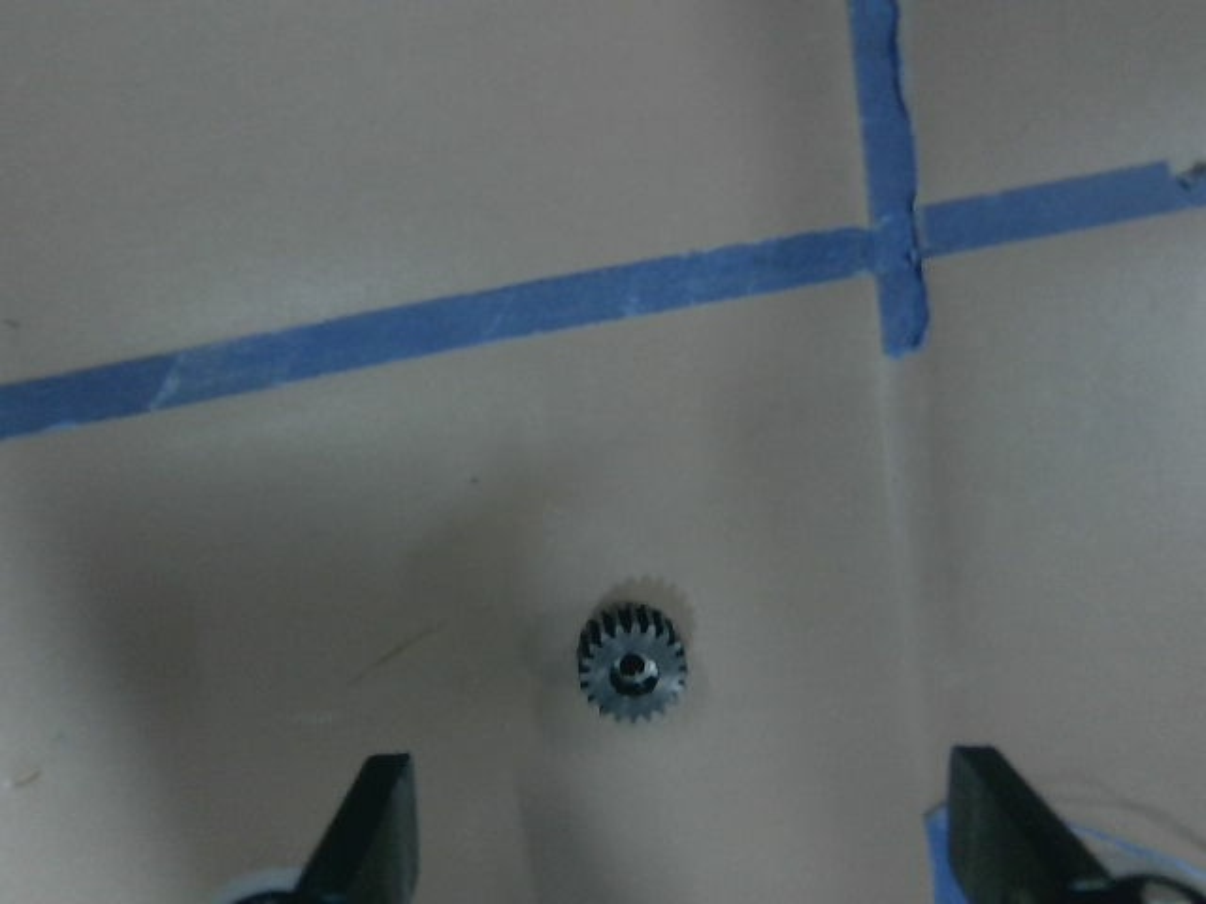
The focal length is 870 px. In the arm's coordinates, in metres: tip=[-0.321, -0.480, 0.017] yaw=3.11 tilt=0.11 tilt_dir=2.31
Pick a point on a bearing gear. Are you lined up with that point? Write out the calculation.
Bearing gear: at (630, 648)
Going straight down, the gripper lands at: (661, 715)
Offset right in the image ≈ -0.006 m
Offset up in the image ≈ 0.015 m
Image right, in the arm's axes = (cos(yaw), sin(yaw)) = (cos(3.11), sin(3.11)) = (-1.000, 0.032)
Image up, in the arm's axes = (-sin(yaw), cos(yaw)) = (-0.032, -1.000)
Move = offset right × image right + offset up × image up = -0.006 × (-1.000, 0.032) + 0.015 × (-0.032, -1.000) = (0.006, -0.015) m
Goal = tip + move = (-0.321, -0.480) + (0.006, -0.015) = (-0.315, -0.495) m
Length of the move = √(0.006² + (-0.015)²) = 0.016 m
Lined up (within 0.02 m)? 0.016 < 0.02, so yes
